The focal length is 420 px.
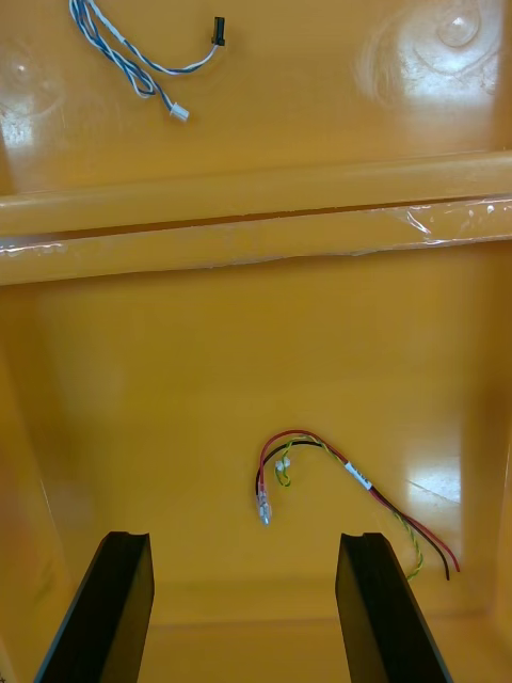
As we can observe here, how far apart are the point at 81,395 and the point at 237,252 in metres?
0.15

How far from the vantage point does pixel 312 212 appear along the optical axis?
0.16 meters

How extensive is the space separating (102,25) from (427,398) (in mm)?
261

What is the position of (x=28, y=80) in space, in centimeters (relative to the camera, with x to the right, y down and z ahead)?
(-10.7, -12.8, 20.4)

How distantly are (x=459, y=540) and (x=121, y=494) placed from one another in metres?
0.23

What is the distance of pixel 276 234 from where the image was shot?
163 millimetres

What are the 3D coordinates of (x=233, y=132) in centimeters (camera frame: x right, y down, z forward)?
(-0.7, -10.4, 21.0)

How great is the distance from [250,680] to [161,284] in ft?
0.88

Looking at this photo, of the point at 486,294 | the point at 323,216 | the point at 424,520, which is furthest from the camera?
the point at 424,520

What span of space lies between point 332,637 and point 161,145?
342 mm

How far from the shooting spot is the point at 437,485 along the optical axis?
0.27 meters

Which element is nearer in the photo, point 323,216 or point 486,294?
point 323,216

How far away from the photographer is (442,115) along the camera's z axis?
206 millimetres

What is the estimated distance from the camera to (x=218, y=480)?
274 millimetres

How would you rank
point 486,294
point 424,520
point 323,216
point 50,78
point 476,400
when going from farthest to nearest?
1. point 424,520
2. point 476,400
3. point 486,294
4. point 50,78
5. point 323,216

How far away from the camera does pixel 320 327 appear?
0.789 ft

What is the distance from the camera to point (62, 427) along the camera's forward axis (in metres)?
0.27

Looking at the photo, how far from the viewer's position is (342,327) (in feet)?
0.79

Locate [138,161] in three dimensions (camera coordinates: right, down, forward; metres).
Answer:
(-0.056, -0.092, 0.215)

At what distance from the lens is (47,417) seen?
26.3cm

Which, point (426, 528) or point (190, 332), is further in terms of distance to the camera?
point (426, 528)

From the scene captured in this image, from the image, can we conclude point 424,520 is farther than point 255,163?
Yes
